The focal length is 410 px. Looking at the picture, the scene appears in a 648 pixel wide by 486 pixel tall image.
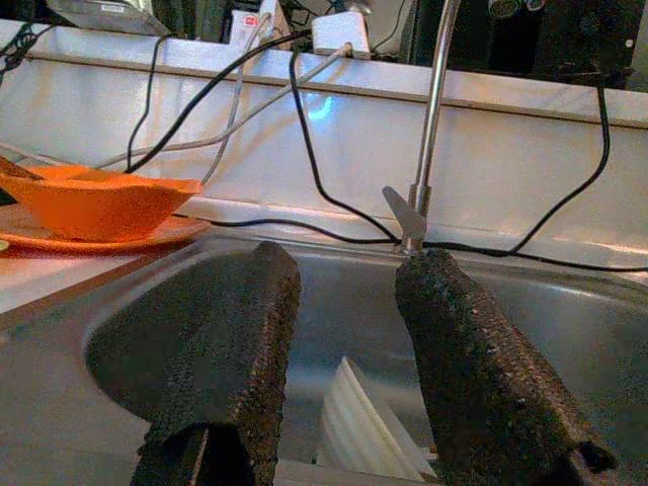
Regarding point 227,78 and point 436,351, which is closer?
point 436,351

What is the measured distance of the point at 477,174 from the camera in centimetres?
56.3

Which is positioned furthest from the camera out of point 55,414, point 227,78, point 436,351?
point 227,78

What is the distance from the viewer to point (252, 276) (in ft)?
0.272

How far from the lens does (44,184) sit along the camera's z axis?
1.048ft

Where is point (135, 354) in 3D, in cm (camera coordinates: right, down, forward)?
(-12.3, 7.7, 26.3)

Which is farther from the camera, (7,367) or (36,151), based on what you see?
(36,151)

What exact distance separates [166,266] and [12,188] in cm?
13.4

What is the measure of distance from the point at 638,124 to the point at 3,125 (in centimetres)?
86.4

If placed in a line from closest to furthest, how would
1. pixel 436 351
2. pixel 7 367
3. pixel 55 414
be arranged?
pixel 436 351, pixel 55 414, pixel 7 367

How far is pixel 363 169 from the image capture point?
55.9cm

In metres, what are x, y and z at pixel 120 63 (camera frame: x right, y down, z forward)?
(-0.271, -0.230, 0.538)

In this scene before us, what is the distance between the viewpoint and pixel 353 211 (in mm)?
520

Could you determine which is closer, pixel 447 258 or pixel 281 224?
pixel 447 258

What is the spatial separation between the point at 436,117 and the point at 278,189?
0.744 ft

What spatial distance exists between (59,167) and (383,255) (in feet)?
1.252

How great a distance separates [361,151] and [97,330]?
0.413m

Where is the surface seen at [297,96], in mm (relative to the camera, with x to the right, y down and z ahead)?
(-32, -162, 472)

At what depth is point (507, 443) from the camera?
0.060 meters

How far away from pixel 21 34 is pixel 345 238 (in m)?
0.491

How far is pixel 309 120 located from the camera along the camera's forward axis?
549 millimetres

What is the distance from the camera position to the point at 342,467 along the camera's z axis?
11.18 inches

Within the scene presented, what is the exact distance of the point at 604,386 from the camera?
1.398 ft
